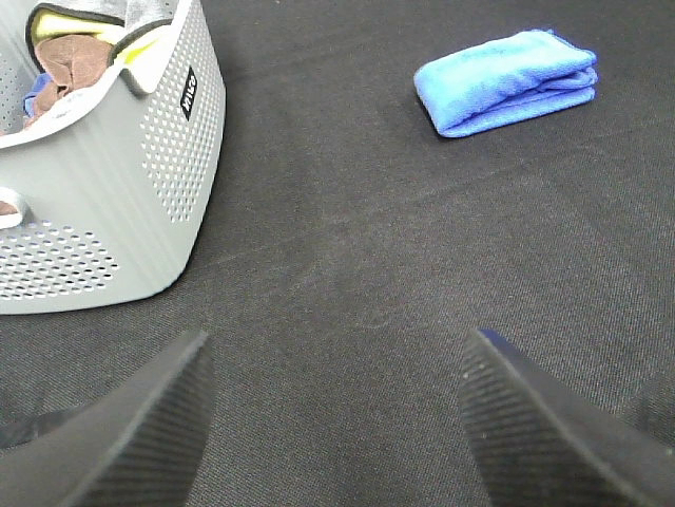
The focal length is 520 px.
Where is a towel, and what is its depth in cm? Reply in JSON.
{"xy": [507, 81], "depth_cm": 51.2}
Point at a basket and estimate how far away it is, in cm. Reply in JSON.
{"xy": [136, 201], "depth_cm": 38.7}
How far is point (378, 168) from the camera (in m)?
0.531
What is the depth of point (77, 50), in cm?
60.0
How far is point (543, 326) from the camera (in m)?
0.394
